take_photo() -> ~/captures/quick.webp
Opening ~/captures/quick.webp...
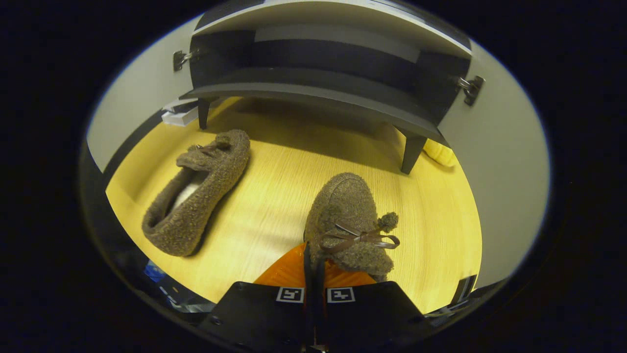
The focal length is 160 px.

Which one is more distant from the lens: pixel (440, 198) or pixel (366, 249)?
pixel (440, 198)
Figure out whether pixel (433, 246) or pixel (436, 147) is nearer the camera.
pixel (433, 246)
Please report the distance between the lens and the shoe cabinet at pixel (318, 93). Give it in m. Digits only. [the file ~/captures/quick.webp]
0.194
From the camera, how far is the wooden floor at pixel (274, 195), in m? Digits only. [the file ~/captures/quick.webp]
0.220
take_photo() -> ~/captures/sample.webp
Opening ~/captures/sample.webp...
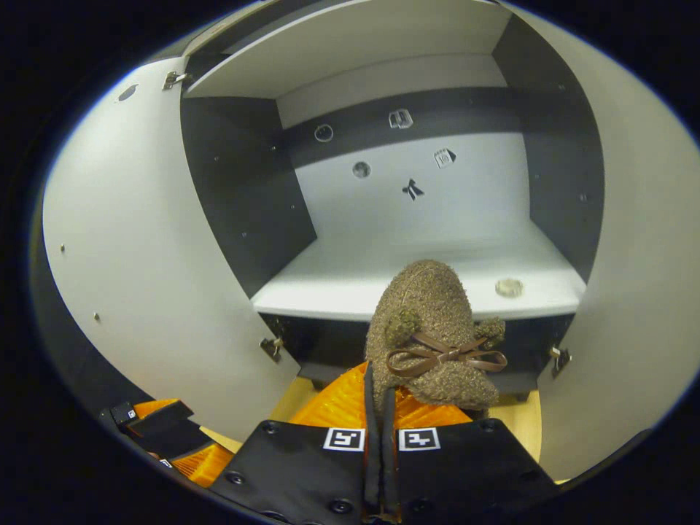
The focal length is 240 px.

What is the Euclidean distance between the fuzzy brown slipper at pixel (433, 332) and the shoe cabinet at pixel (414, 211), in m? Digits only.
0.389
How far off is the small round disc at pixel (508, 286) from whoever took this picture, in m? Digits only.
0.224
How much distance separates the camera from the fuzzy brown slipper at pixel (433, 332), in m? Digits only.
0.116
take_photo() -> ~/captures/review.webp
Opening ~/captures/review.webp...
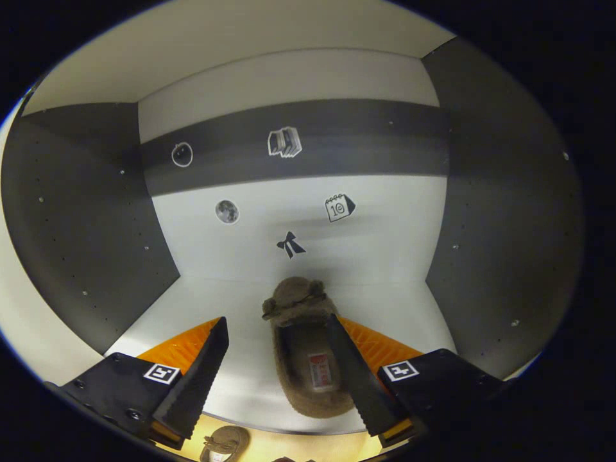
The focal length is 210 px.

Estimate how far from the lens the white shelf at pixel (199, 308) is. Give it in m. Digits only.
0.285
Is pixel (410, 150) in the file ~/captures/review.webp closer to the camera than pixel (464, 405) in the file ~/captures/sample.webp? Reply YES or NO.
NO
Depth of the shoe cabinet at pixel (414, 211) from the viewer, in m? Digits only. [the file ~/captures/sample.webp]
0.459
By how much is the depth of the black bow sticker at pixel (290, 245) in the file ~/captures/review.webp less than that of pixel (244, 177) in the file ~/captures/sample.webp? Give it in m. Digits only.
0.054
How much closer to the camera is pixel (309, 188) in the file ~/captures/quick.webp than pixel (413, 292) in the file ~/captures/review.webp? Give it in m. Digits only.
0.053
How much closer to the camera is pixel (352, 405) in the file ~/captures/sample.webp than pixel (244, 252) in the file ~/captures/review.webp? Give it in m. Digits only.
0.240
